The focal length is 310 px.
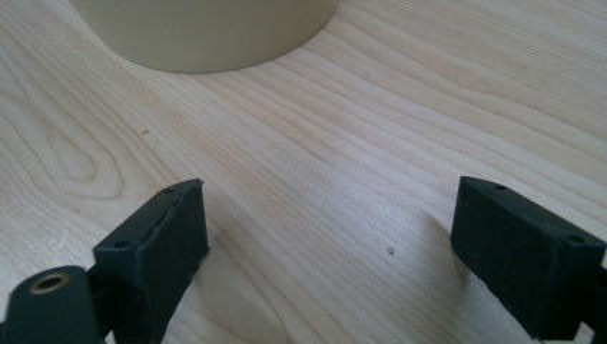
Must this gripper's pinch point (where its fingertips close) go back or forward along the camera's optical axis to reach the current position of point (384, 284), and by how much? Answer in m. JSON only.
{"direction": "back", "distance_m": 0.017}

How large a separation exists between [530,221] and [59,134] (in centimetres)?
15.6

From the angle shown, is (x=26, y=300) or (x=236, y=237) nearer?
(x=26, y=300)

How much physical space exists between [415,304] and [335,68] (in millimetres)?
100

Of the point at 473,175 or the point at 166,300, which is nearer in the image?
the point at 166,300

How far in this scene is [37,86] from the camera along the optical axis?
0.441 feet

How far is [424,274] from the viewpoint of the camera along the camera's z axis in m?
0.097

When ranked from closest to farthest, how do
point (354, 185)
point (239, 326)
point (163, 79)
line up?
point (239, 326) → point (354, 185) → point (163, 79)

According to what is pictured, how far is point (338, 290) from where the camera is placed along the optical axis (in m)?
0.094

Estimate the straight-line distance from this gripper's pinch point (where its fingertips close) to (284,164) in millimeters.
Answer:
19

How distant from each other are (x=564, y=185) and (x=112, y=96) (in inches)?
7.11

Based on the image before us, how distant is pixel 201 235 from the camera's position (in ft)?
0.284

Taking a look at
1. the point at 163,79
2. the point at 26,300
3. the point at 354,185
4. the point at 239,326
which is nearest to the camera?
the point at 26,300

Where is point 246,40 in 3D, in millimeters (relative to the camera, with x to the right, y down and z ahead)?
(-23, -54, 128)

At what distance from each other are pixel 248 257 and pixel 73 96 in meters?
0.105

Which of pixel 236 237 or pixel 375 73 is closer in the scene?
pixel 236 237

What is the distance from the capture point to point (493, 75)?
0.452ft

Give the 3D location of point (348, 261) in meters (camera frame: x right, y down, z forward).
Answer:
(0.014, 0.028, 0.099)

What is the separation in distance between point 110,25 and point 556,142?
181 mm

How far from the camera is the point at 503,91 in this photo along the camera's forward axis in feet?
0.437

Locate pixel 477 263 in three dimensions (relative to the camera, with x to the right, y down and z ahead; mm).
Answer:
(44, 23, 77)

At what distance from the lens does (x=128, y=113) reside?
127 millimetres

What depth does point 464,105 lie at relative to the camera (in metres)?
0.129

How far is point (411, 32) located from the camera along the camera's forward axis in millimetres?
151

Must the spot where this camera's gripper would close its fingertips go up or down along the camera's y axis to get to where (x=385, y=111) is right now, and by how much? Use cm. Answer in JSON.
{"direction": "up", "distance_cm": 3.1}

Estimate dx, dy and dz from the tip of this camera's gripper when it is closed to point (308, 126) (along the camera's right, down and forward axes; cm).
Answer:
(-0.7, -2.4, 1.2)

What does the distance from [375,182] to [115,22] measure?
0.117 m
